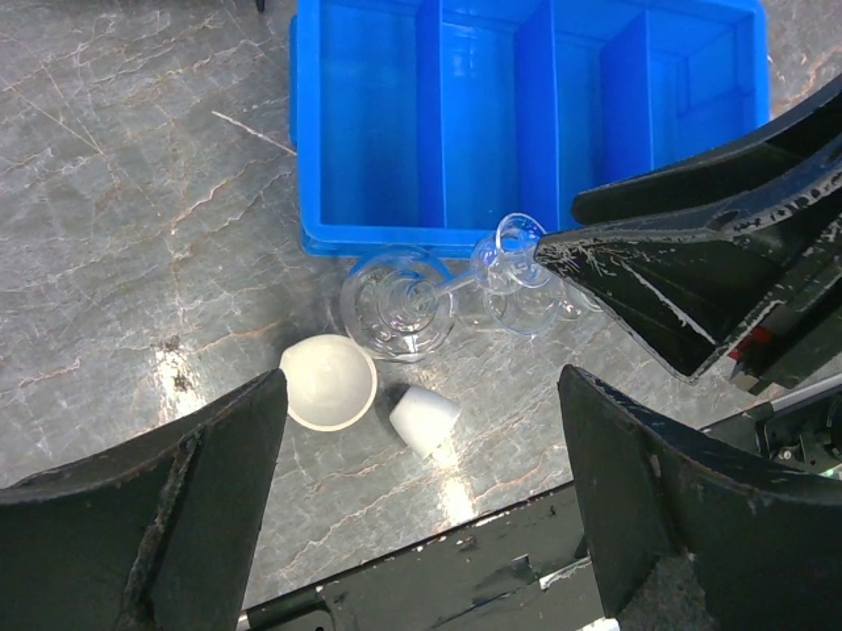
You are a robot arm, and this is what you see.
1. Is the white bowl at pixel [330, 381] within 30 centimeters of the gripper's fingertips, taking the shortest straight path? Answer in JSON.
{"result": true}
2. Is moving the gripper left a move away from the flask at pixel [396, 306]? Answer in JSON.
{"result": false}
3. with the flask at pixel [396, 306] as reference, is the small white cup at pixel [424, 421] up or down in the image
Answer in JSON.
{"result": "down"}
